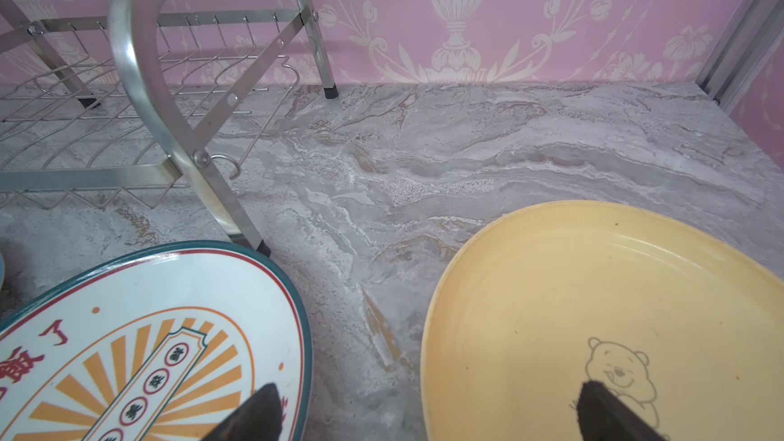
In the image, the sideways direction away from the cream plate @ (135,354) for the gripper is right.
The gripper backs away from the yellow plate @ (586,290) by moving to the left.
